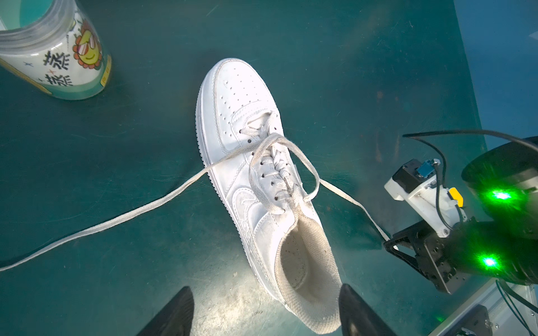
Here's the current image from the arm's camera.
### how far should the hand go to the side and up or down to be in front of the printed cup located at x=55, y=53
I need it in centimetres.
15.8 cm left, then 10.6 cm up

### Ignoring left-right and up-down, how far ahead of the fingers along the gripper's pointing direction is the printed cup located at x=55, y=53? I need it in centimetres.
11.0 cm

